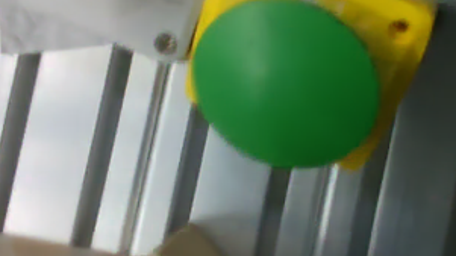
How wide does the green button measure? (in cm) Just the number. 5.8
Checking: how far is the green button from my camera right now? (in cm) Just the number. 20.2
